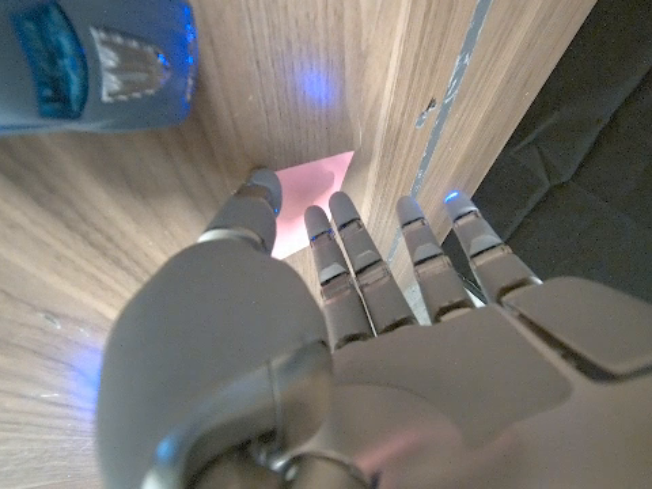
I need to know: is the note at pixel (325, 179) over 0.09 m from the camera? Yes
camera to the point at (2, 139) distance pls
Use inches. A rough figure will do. 3 in
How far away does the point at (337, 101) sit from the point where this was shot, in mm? 151 mm
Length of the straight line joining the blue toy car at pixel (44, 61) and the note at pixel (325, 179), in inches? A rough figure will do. 6 in
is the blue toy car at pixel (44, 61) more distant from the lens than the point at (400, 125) No
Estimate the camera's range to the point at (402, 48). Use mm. 159 mm
